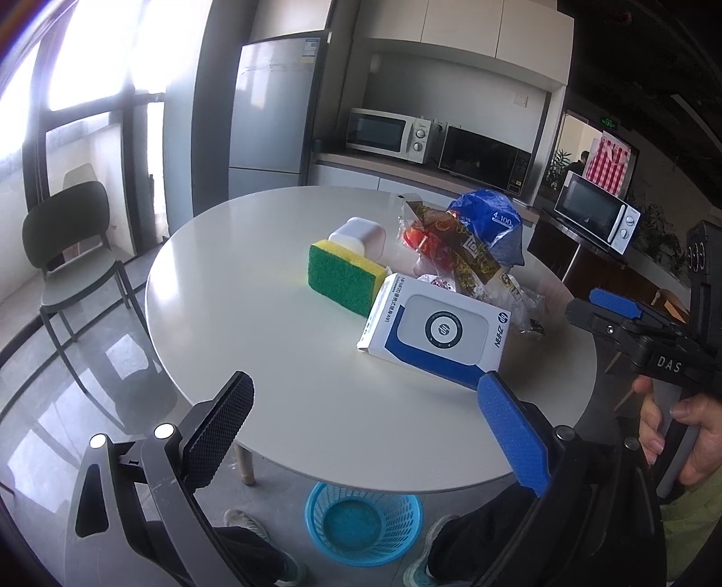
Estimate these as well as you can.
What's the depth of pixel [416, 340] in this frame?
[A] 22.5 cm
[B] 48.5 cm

[A]

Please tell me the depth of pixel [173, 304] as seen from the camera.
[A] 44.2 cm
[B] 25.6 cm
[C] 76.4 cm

[B]

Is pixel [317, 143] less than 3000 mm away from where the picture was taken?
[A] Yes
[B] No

[A]

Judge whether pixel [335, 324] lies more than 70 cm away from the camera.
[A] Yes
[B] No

[B]

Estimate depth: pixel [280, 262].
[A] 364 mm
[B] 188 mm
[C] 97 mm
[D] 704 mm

[A]

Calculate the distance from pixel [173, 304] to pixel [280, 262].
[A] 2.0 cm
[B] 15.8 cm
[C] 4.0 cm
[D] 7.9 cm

[B]

